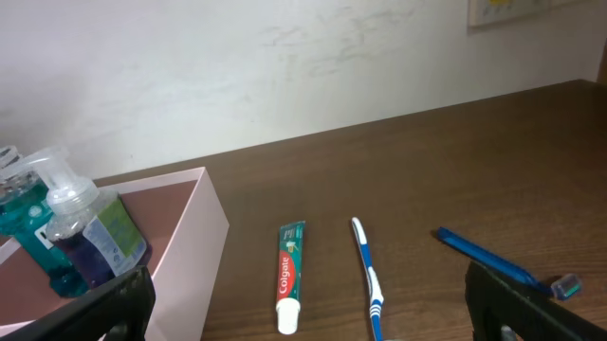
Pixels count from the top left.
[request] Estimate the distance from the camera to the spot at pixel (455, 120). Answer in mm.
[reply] Estimated at 548 mm.
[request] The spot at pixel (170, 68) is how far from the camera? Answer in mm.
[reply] 557 mm from the camera.
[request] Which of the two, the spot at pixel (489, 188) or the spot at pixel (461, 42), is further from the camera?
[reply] That would be the spot at pixel (461, 42).
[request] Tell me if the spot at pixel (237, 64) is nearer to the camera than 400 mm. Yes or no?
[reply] No.
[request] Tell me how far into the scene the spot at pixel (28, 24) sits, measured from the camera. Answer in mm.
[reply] Approximately 514 mm.
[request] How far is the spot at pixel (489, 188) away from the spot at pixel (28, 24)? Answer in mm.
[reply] Roughly 751 mm in a straight line.
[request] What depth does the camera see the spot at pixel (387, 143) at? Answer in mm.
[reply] Around 525 mm.
